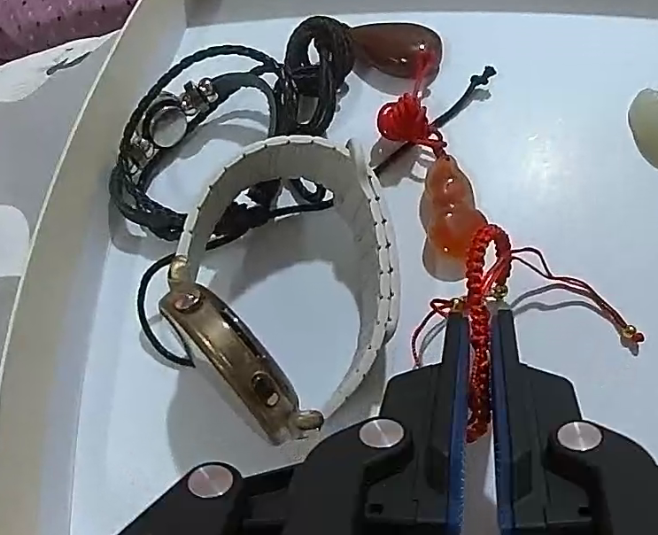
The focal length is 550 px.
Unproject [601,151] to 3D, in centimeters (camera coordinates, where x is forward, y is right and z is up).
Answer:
(16.1, 8.9, 3.7)

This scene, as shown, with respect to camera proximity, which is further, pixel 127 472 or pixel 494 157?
pixel 494 157

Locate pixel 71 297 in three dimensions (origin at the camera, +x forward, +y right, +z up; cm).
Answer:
(15.7, -8.1, -1.1)

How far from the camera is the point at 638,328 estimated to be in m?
0.134

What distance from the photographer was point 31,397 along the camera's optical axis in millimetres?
134

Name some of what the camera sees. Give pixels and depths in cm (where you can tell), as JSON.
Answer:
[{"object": "red cord", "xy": [480, 338]}, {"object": "white watch", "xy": [293, 275], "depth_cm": 16.1}]

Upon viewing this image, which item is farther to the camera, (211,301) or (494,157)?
(494,157)

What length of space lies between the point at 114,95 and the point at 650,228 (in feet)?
0.604

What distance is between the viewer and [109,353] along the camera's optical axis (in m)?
0.160

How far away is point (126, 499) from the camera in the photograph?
0.460 ft

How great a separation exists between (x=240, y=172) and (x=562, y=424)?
10.2 cm

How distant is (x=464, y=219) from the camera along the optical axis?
0.151 meters

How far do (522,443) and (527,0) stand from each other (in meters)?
0.186

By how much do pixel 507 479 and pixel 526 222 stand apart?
99 millimetres

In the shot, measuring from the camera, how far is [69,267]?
15.6cm

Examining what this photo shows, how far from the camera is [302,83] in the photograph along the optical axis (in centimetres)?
17.5

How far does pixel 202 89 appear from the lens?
180 millimetres

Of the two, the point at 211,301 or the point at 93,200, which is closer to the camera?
the point at 211,301
